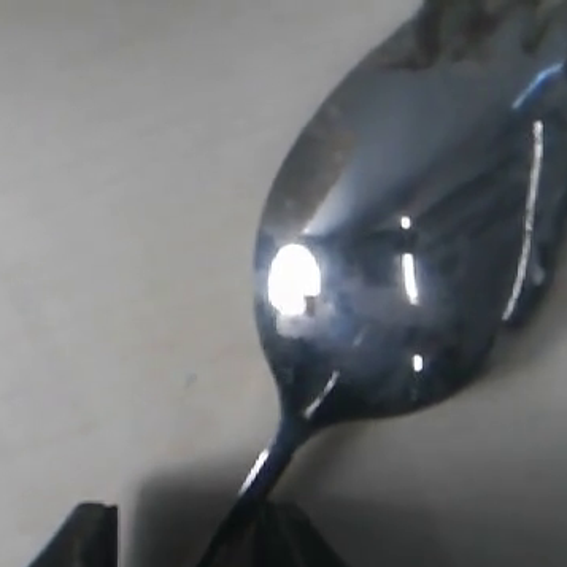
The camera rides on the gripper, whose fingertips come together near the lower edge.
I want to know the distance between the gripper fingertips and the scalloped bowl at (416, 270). Distance is 5.4 centimetres.
